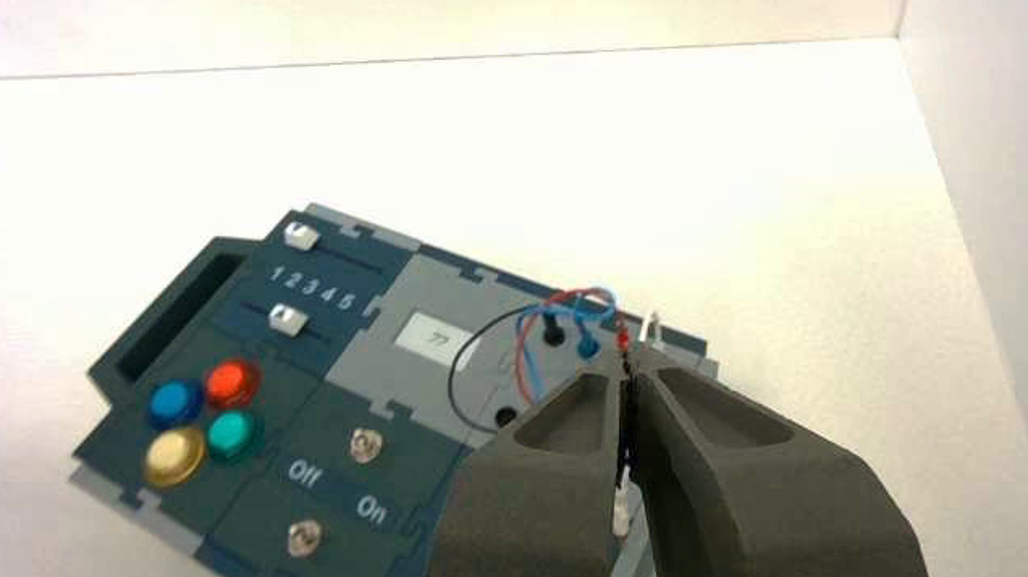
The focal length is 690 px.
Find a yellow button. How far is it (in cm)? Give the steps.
Location: (176, 450)
Edge pixels: (146, 457), (204, 457)
Span in the image = 204 - 146 = 58 px
True span ~ 3.0 cm
Depth = focal length * true span / span in the image = 690 * 3.0 / 58 = 35.7 cm
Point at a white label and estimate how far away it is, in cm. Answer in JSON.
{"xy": [433, 338], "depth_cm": 40.9}
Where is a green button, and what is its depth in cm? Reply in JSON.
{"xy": [233, 427], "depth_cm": 38.0}
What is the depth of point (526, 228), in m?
0.564
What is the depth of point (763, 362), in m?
0.469
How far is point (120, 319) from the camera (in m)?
0.556
